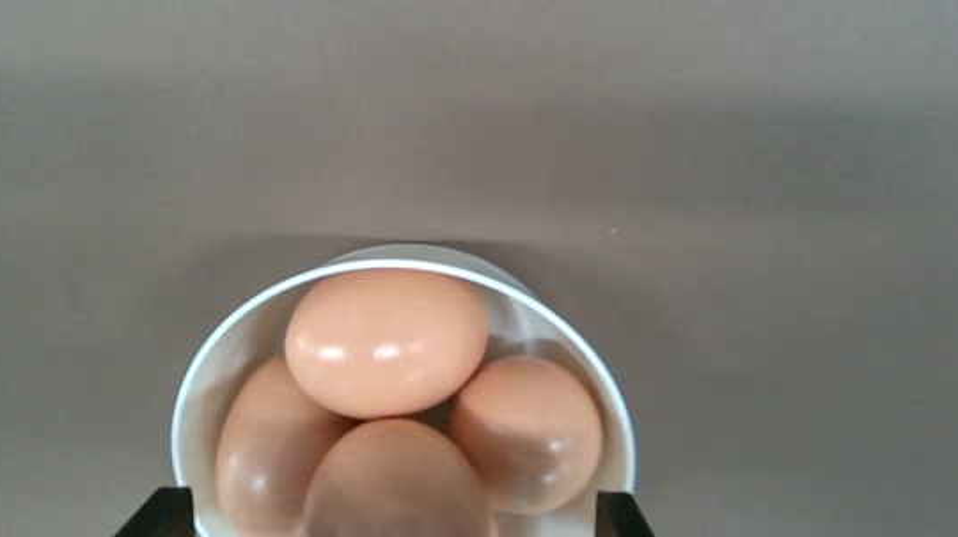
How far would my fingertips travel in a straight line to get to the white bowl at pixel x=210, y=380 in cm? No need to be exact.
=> My estimate: 6 centimeters.
